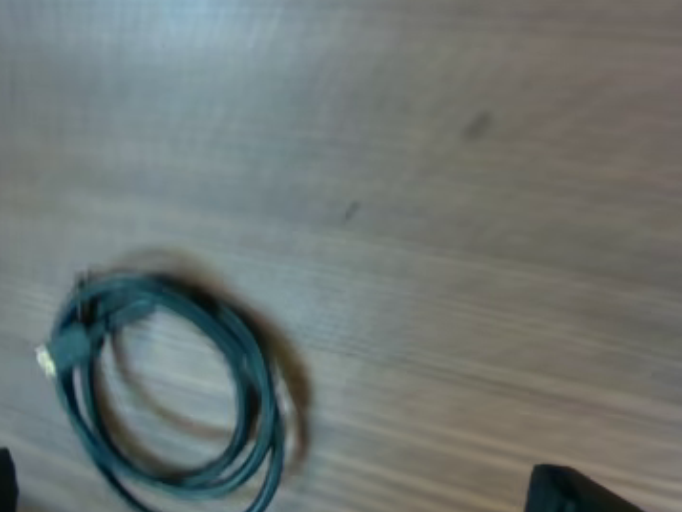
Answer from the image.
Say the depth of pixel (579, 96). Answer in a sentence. In camera coordinates, pixel (579, 96) has a depth of 167 millimetres.
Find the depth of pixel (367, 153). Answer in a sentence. The camera is separated from pixel (367, 153) by 191 millimetres.
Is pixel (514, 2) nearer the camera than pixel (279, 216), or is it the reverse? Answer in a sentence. Comparing pixel (514, 2) and pixel (279, 216), the smaller distance from the camera belongs to pixel (514, 2).
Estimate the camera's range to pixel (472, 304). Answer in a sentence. The image puts pixel (472, 304) at a depth of 195 millimetres.
